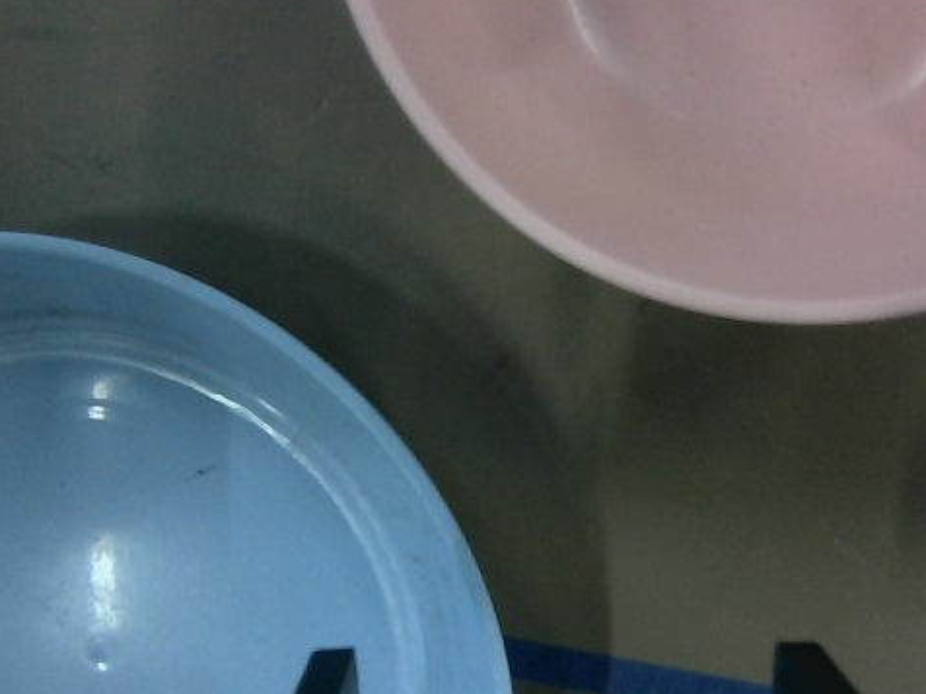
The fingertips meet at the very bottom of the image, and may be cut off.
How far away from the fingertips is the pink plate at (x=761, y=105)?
111 millimetres

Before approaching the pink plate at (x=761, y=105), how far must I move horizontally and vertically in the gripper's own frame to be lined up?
right: 36 millimetres, up: 104 millimetres

